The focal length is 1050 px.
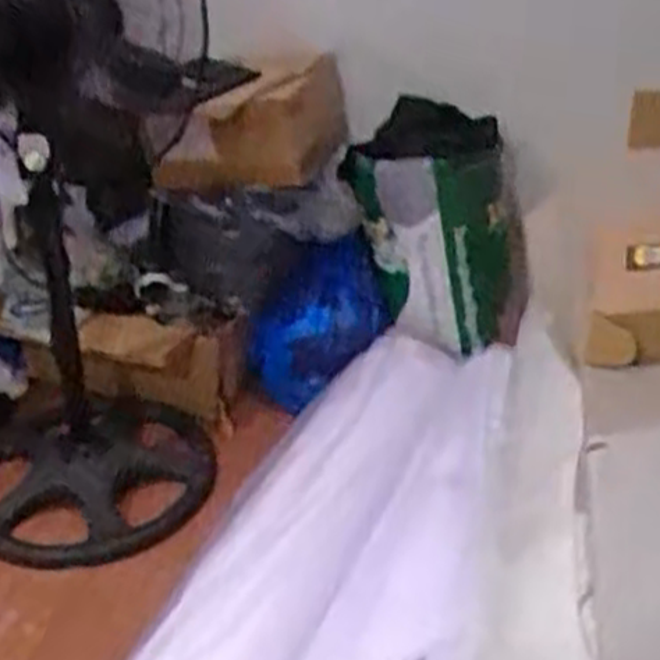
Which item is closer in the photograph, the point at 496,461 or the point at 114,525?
the point at 496,461

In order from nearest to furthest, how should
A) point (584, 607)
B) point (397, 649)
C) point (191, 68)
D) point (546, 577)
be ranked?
point (584, 607)
point (546, 577)
point (397, 649)
point (191, 68)

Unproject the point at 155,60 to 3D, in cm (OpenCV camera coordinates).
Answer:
(-30.6, -47.1, 183.3)

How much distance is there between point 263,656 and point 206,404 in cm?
65.3

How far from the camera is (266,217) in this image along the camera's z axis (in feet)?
6.866

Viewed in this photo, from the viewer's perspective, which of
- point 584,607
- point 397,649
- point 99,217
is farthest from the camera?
point 99,217

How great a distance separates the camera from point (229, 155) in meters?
2.070

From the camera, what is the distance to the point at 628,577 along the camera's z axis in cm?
113.4

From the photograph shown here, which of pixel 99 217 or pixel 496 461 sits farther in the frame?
pixel 99 217

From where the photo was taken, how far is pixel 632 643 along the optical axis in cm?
112.7

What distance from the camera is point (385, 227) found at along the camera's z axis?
201.2cm

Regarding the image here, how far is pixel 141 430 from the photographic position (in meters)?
2.095

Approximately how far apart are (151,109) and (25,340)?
0.519 metres

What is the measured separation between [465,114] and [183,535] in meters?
0.955

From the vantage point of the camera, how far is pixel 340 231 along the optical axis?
2084mm

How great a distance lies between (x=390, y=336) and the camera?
2.048 metres

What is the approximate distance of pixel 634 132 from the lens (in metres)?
1.934

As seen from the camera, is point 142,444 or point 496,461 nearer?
point 496,461

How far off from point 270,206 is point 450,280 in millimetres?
388

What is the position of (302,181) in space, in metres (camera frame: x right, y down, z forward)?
(-0.054, -0.295, 2.086)

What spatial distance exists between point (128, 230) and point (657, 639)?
133.3cm

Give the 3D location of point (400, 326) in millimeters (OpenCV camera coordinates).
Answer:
(138, -7, 2062)

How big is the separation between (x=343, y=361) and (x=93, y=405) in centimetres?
49.5
